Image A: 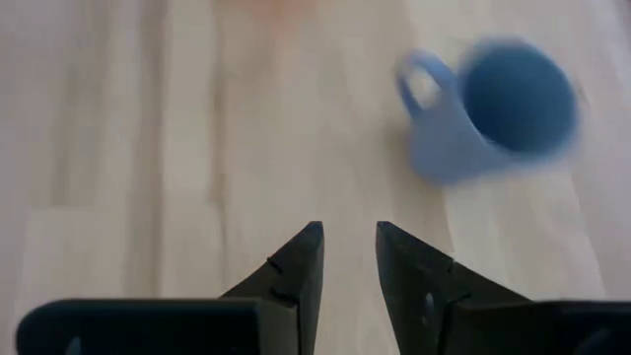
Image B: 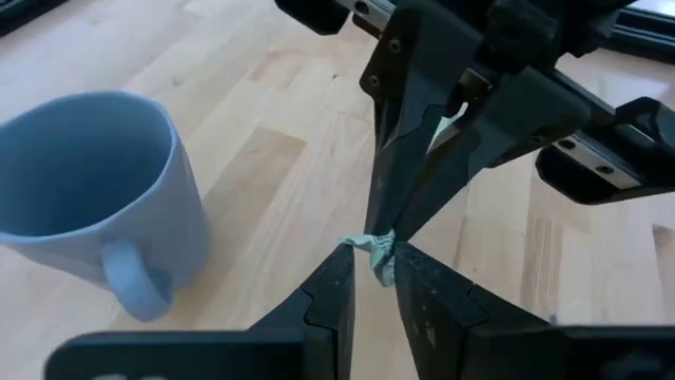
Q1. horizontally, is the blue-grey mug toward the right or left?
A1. Left.

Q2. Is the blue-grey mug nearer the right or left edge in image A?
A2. Right.

